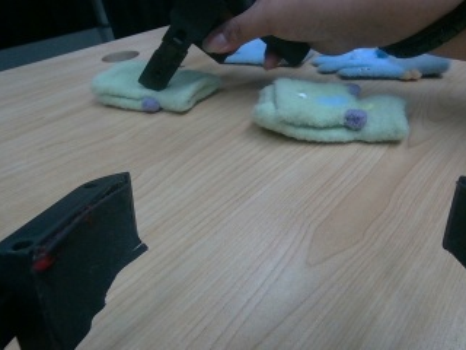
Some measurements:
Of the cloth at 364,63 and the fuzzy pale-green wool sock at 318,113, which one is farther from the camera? Farther: the cloth
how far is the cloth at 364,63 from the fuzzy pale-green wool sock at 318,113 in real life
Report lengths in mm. Somewhere around 147mm.
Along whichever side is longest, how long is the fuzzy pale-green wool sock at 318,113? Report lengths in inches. I'd say 4.3in.
